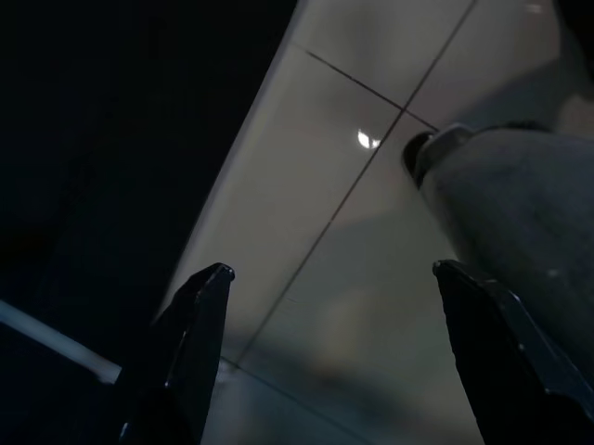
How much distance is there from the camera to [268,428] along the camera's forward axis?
0.830 m

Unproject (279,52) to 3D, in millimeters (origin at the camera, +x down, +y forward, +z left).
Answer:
(-232, 518, 28)

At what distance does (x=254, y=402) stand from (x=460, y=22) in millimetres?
790

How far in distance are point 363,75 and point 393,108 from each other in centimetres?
6.4

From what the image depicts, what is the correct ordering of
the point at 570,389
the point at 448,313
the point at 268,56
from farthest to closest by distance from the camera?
the point at 268,56 → the point at 448,313 → the point at 570,389

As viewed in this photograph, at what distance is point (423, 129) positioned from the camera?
54.3cm

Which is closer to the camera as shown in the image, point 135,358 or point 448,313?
point 135,358

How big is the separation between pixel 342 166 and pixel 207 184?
0.205m

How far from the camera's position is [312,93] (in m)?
0.538

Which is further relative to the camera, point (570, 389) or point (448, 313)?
point (448, 313)

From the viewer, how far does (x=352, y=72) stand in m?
0.528

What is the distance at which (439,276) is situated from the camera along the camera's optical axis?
0.109 m

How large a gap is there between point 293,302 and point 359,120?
348 millimetres

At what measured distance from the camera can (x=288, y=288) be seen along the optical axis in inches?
26.91

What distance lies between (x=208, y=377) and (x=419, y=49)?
0.544 m

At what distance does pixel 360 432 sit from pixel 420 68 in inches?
29.35

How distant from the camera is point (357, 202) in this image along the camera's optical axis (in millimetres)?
591

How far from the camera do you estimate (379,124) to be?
0.550 metres

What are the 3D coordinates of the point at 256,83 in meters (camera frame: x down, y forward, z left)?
(-0.192, 0.526, 0.061)

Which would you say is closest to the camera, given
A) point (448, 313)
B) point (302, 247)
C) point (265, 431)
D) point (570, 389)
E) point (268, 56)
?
point (570, 389)

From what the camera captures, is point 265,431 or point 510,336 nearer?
point 510,336

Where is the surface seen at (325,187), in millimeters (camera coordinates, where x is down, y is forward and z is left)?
(-52, 587, -39)

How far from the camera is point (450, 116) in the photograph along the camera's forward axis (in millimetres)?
545
